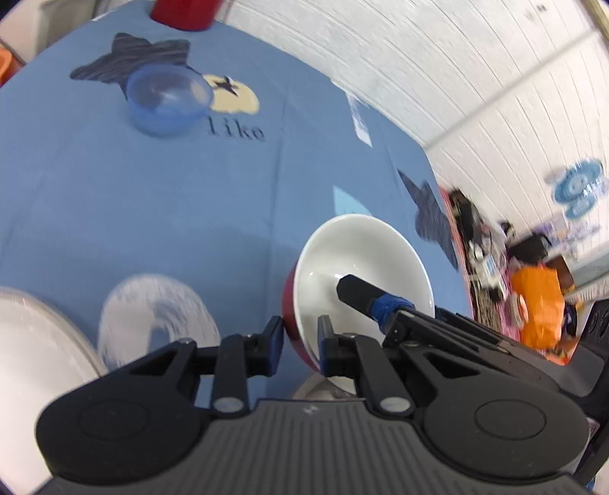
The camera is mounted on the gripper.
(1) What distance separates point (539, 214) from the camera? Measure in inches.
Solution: 40.5 in
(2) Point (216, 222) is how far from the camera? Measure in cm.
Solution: 26.3 cm
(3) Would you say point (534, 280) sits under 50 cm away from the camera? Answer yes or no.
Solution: no
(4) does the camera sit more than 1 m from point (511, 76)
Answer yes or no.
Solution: no
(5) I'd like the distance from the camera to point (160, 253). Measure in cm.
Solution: 21.8 cm
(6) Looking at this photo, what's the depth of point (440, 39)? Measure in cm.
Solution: 47.0 cm
